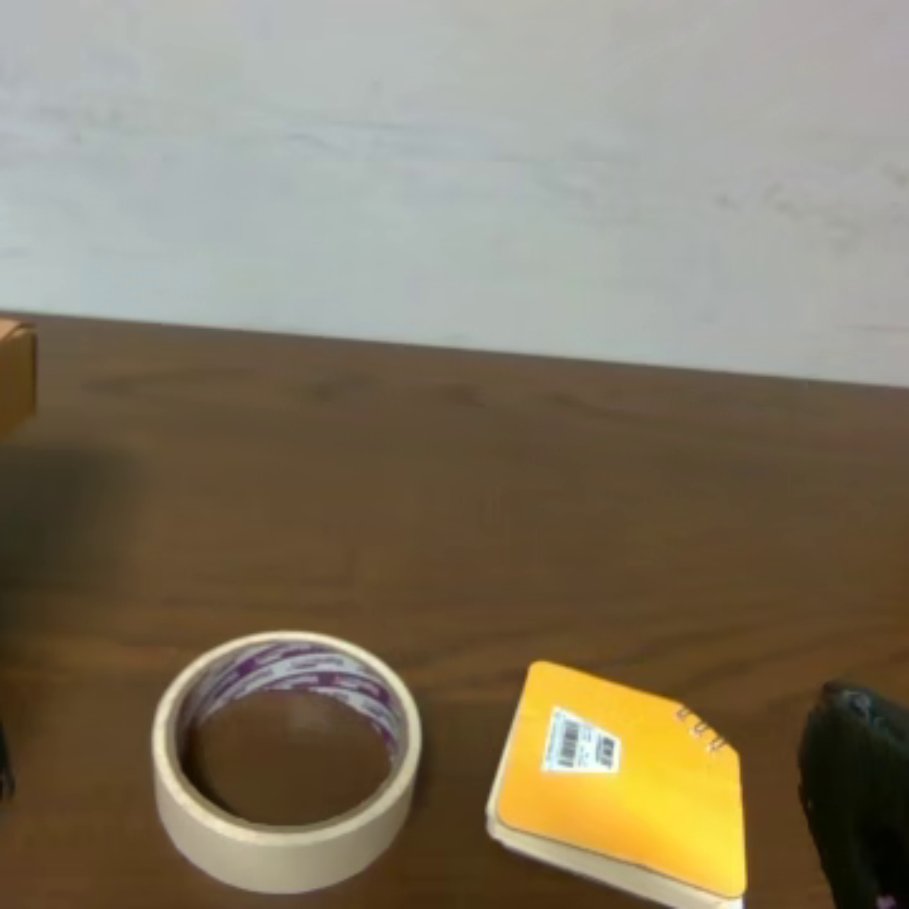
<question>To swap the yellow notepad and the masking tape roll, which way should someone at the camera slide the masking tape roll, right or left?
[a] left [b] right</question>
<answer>b</answer>
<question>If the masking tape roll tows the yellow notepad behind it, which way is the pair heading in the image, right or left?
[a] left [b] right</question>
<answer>a</answer>
